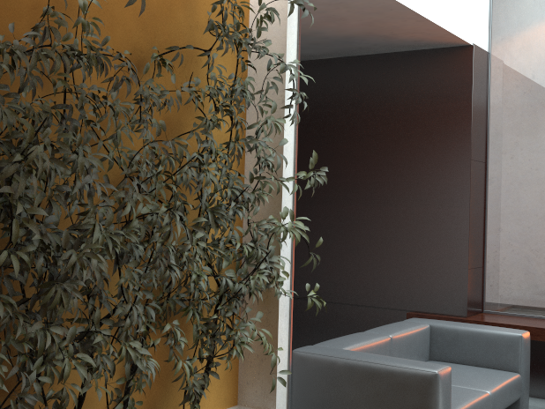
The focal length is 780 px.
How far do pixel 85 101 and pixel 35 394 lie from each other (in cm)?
116

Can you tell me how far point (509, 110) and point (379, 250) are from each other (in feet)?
5.71

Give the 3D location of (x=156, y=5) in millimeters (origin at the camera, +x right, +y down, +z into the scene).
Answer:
(-558, -959, 3721)

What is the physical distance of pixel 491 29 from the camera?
24.3 feet

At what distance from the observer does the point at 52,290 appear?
8.23ft

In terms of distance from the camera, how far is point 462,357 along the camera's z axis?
19.7ft

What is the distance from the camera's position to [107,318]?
3.06 m

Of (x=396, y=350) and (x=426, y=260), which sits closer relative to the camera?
(x=396, y=350)

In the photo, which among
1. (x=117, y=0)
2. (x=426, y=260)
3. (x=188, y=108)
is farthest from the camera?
(x=426, y=260)

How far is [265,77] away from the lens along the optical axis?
13.2ft

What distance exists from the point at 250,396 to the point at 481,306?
364 centimetres

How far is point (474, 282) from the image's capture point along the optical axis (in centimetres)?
718

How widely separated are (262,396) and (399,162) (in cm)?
356

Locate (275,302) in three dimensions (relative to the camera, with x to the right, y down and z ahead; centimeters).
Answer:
(1, 54, 429)

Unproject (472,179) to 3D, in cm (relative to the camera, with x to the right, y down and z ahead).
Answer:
(176, -22, 706)

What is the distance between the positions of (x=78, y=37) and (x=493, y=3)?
17.2 feet

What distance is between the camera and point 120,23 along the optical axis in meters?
3.51

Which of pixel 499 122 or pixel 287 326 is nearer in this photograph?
pixel 287 326

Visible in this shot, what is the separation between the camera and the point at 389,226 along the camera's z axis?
7.39 metres

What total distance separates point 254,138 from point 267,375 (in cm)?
134

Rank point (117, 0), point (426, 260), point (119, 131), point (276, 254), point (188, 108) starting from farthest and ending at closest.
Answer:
1. point (426, 260)
2. point (276, 254)
3. point (188, 108)
4. point (117, 0)
5. point (119, 131)

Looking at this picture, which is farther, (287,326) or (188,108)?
(287,326)

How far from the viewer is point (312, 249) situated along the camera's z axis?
780 cm
